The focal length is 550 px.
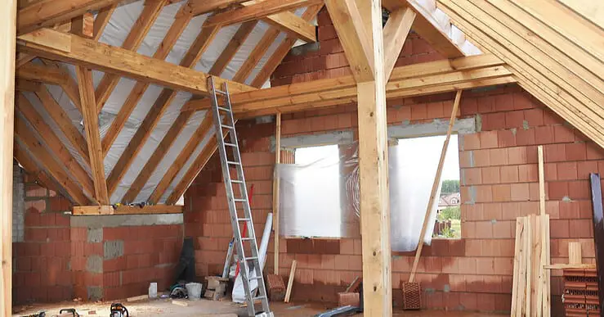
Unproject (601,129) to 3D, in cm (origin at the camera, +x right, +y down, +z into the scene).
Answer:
(249, -24, 460)

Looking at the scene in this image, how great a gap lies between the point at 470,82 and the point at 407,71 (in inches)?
28.7

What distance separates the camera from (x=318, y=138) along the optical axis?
810 cm

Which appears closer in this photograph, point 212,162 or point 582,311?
point 582,311

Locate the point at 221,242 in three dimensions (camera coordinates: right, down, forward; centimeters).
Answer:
(-127, 134, 883)

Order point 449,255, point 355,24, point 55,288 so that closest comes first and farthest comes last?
point 355,24
point 449,255
point 55,288

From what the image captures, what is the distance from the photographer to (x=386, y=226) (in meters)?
3.93

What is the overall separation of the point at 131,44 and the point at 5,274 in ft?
14.1

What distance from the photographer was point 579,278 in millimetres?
5836

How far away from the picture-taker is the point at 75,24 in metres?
5.54

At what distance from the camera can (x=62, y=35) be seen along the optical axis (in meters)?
5.37

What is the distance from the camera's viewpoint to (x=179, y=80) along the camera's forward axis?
21.9ft

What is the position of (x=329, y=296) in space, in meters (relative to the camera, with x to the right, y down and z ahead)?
(0.39, 1.94, 7.82)

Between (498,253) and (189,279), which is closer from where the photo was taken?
(498,253)

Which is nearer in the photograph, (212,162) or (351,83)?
(351,83)

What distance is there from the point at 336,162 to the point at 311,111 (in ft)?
2.93

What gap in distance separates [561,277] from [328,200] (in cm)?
310

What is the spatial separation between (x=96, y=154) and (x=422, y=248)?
14.1 feet

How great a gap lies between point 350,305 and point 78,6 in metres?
4.67

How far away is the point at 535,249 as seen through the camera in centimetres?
630

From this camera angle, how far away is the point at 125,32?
6.20m

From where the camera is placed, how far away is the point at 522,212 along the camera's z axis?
21.7 feet

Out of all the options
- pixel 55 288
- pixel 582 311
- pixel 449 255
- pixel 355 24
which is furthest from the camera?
pixel 55 288
